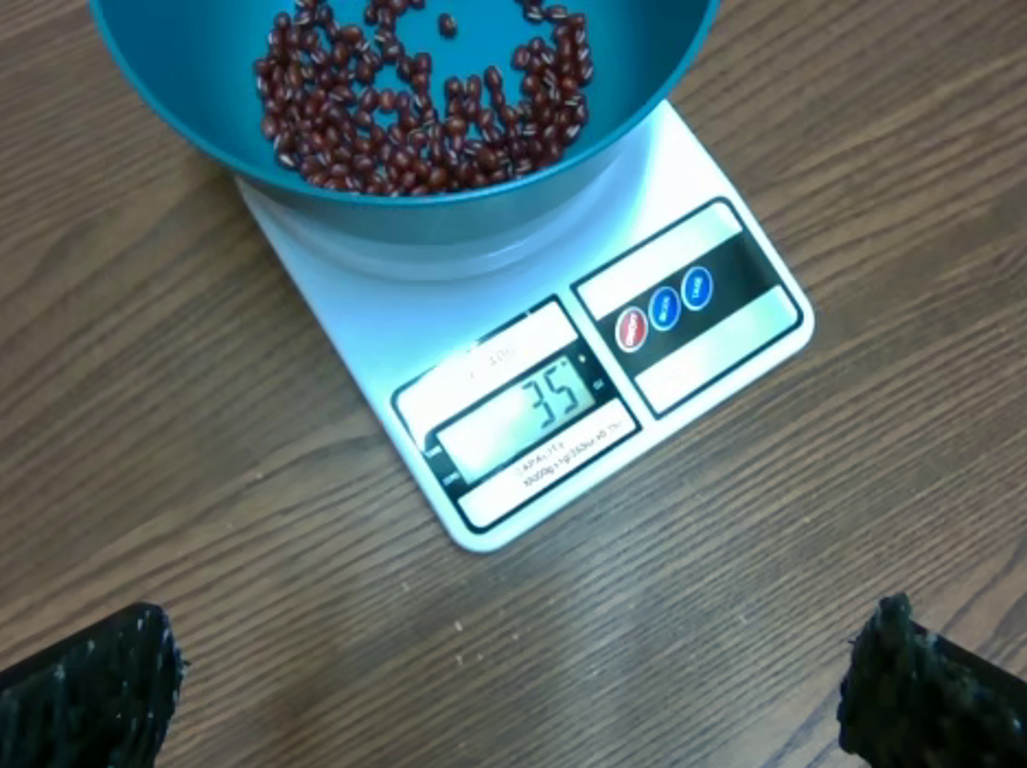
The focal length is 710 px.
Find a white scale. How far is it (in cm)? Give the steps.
Position in the image: (535, 364)
Edge pixels: (354, 376), (711, 157)
Size in pixels = √((711 - 354)² + (376 - 157)²) = 419 px
Physical size ≈ 15.0 cm
Distance = focal length · physical size / size in pixels = 710 · 15.0 / 419 = 25.4 cm
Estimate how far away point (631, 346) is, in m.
0.247
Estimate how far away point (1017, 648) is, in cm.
24.6
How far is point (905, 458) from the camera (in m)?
0.260
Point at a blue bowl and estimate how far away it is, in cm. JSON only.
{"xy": [185, 44], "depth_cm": 20.7}
